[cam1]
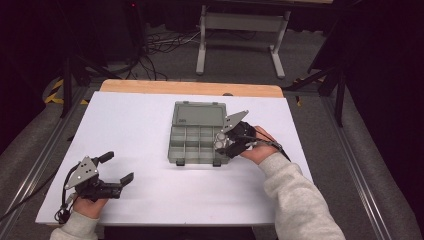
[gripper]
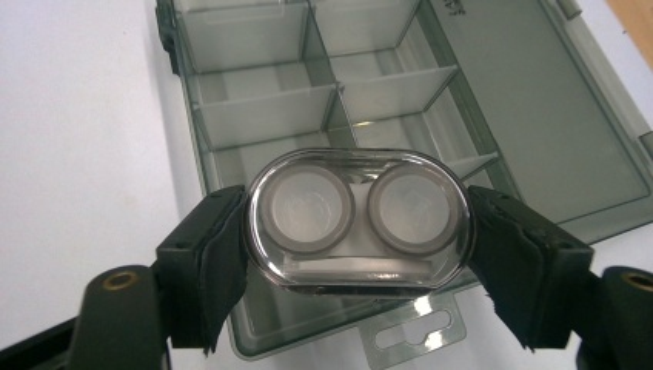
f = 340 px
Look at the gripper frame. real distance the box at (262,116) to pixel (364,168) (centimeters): 9
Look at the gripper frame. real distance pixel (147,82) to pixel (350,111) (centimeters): 11
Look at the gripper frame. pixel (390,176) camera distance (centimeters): 8
